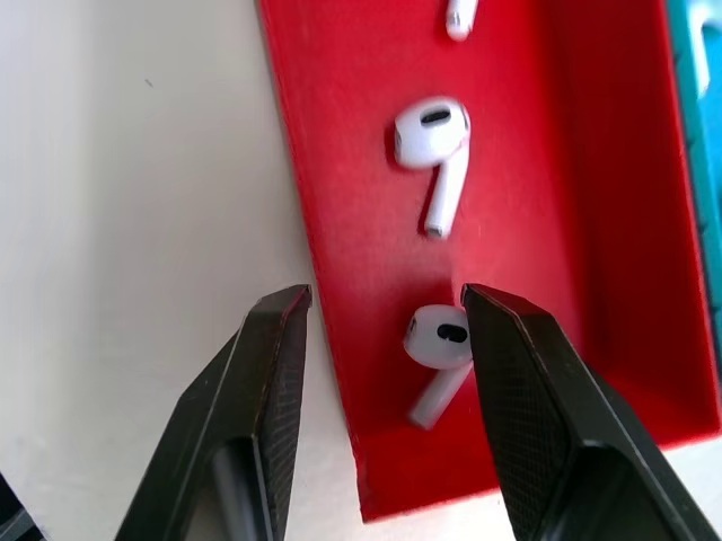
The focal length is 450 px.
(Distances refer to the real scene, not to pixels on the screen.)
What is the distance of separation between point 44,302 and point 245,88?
0.078 metres

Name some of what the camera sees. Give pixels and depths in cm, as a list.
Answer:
- red tray (530, 169): 12.6 cm

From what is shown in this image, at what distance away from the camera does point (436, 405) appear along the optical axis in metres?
0.121

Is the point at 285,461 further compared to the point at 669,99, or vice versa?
the point at 669,99

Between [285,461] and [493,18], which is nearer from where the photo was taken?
[285,461]

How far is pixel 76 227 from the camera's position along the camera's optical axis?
11.7 cm

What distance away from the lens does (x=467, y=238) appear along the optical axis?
0.402 ft

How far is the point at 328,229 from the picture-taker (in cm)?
12.1

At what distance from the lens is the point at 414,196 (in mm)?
122

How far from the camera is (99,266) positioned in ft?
0.387

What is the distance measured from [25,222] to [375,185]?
0.303ft

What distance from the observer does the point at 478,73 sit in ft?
0.408

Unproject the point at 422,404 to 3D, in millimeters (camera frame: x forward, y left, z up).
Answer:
(120, -18, -36)

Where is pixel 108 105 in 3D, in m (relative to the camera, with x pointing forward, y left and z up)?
(0.117, 0.065, 0.044)

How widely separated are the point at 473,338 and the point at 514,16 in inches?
3.67

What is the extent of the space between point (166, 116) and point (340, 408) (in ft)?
0.297

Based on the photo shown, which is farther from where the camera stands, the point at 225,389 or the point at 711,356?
the point at 711,356

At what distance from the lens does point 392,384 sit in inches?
4.62
